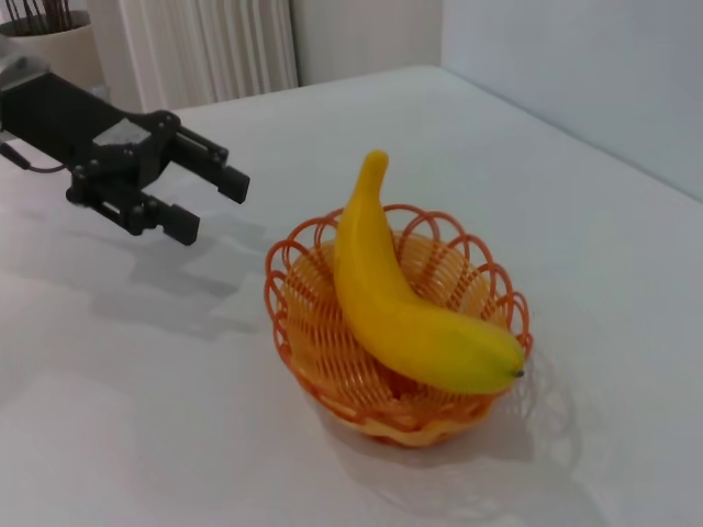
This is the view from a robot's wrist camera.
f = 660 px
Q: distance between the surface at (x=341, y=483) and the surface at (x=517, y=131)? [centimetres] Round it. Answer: 43 centimetres
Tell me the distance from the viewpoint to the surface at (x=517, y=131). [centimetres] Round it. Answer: 63 centimetres
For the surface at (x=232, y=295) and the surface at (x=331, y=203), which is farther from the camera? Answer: the surface at (x=331, y=203)
